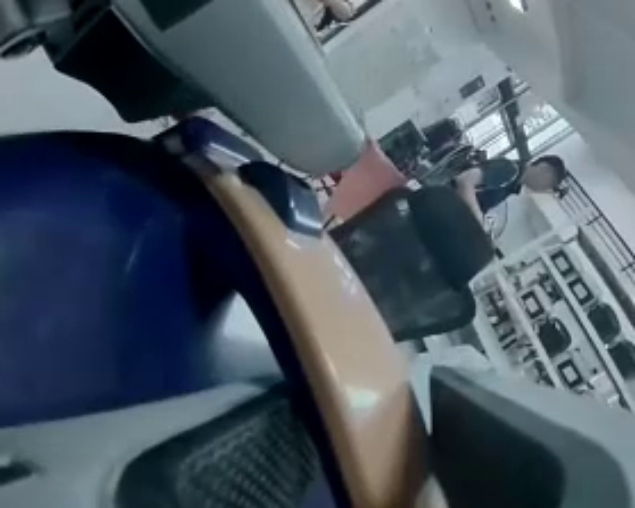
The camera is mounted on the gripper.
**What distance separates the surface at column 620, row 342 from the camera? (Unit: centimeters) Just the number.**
197.8

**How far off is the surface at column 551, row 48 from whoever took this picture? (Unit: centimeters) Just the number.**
237.4

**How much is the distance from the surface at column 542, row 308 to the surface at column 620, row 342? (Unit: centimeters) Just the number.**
66.9

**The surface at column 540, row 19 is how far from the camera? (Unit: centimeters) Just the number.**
223.3

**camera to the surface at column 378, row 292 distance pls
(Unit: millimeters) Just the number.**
1040

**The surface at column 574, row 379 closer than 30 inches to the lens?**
no

